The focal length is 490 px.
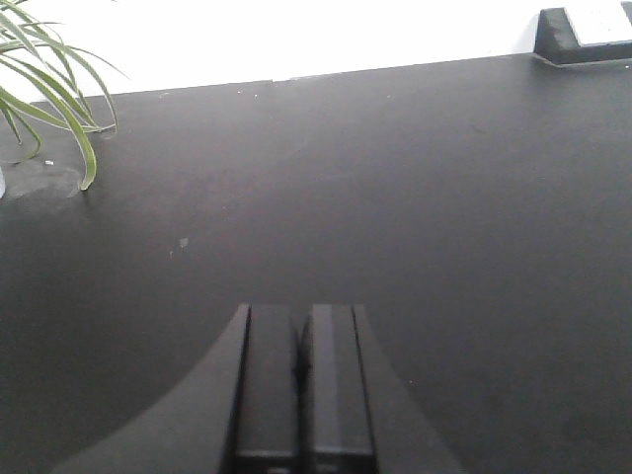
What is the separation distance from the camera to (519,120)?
1.870ft

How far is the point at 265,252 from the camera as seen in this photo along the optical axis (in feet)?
1.301

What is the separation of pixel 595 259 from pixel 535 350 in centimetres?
10.7

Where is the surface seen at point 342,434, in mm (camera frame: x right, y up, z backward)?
(6, -35, -77)

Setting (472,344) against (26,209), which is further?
(26,209)

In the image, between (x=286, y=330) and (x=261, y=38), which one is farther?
(x=261, y=38)

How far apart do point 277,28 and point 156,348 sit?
2.095 ft

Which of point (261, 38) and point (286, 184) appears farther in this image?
point (261, 38)

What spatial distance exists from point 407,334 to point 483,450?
0.083 meters

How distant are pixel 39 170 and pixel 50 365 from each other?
0.362 meters

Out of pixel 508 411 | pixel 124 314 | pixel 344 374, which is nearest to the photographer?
pixel 344 374

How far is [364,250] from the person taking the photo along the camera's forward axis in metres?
0.384

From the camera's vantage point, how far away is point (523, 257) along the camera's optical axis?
355mm

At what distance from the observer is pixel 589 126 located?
535 millimetres

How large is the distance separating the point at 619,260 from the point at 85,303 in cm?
38.3

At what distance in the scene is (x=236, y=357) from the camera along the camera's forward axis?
3.73 inches

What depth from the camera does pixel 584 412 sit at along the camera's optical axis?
244 mm

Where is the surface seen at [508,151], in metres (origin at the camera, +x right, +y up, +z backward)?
(0.209, 0.066, -0.505)

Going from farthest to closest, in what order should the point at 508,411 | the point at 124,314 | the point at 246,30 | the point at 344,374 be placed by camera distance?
the point at 246,30 → the point at 124,314 → the point at 508,411 → the point at 344,374

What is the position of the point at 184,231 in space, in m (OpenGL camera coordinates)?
(-0.108, -0.015, -0.438)

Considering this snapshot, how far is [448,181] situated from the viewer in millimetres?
466

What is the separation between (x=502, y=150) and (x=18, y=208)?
0.507 m

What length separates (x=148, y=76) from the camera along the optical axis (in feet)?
2.705
